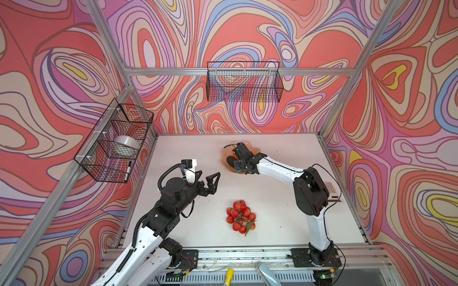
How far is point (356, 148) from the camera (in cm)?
93.0
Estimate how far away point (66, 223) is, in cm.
59.4
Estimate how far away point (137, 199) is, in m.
0.93
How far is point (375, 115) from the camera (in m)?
0.81
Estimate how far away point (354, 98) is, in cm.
97.0
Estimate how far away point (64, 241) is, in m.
0.59
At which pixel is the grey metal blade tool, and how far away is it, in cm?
(262, 268), 68.3 cm
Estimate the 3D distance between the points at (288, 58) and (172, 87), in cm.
65.8
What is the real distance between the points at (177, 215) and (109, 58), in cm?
81.6
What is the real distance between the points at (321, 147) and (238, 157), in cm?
70.5
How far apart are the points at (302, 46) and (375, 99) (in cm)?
42.4
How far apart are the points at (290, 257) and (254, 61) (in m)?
0.95
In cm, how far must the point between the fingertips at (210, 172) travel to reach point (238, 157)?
14.9
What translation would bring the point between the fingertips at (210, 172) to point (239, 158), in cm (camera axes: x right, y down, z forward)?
12.4, -5.6, 6.5
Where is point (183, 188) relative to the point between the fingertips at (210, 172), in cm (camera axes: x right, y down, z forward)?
-5.8, 2.6, -18.9
